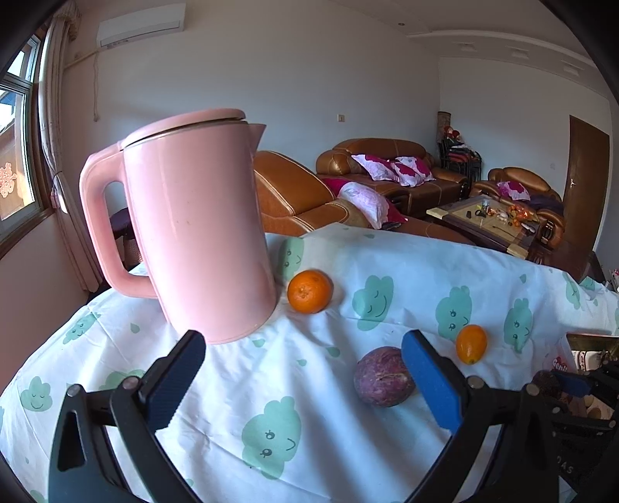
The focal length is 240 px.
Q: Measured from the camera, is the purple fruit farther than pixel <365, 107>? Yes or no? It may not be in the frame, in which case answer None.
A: No
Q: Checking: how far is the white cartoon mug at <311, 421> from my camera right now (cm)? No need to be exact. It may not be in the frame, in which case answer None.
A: None
